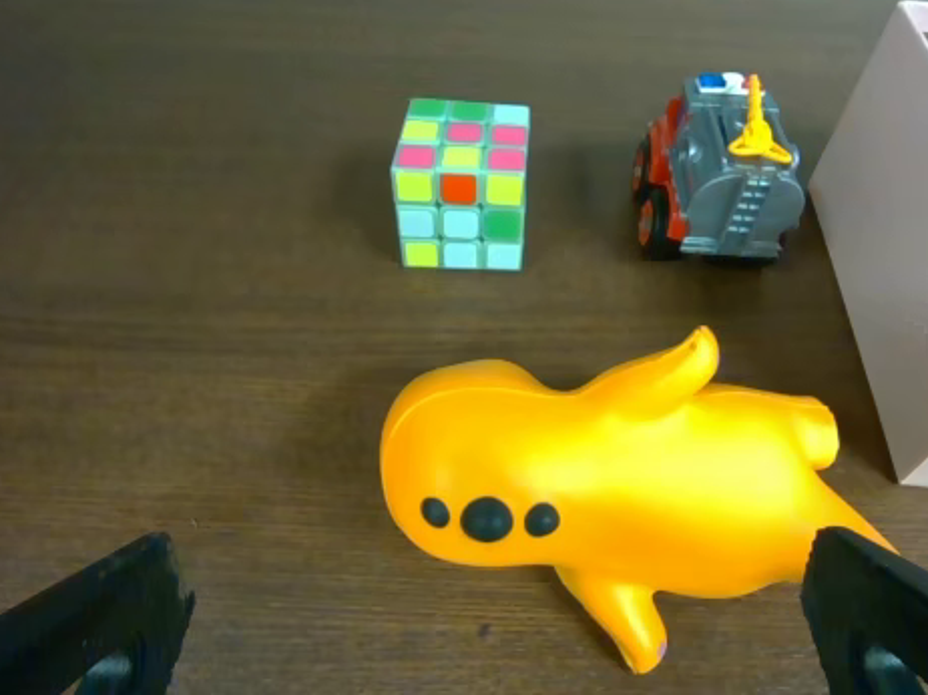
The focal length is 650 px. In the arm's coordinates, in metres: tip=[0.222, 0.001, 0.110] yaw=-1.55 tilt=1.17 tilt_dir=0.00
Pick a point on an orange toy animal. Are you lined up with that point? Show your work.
Orange toy animal: pixel (635, 481)
Spot straight below the gripper: below the image
Error right in the image ≈ 0.039 m
Error up in the image ≈ 0.048 m
Image right, in the arm's axes = (cos(yaw), sin(yaw)) = (cos(-1.55), sin(-1.55)) = (0.021, -1.000)
Image up, in the arm's axes = (-sin(yaw), cos(yaw)) = (1.000, 0.021)
Move = error right × image right + error up × image up = 0.039 × (0.021, -1.000) + 0.048 × (1.000, 0.021) = (0.049, -0.038) m
New position = tip + move = (0.222, 0.001) + (0.049, -0.038) = (0.271, -0.037) m
Length of the move = √(0.049² + (-0.038)²) = 0.062 m
Lined up (within 0.02 m)? 0.062 ≥ 0.02, so no
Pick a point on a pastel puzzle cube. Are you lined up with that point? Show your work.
Pastel puzzle cube: pixel (456, 171)
Spot straight below the gripper: below the image
Error right in the image ≈ -0.016 m
Error up in the image ≈ 0.184 m
Image right, in the arm's axes = (cos(yaw), sin(yaw)) = (cos(-1.55), sin(-1.55)) = (0.021, -1.000)
Image up, in the arm's axes = (-sin(yaw), cos(yaw)) = (1.000, 0.021)
Move = error right × image right + error up × image up = -0.016 × (0.021, -1.000) + 0.184 × (1.000, 0.021) = (0.184, 0.020) m
New position = tip + move = (0.222, 0.001) + (0.184, 0.020) = (0.406, 0.021) m
Length of the move = √(0.184² + 0.020²) = 0.185 m
Lined up (within 0.02 m)? 0.185 ≥ 0.02, so no
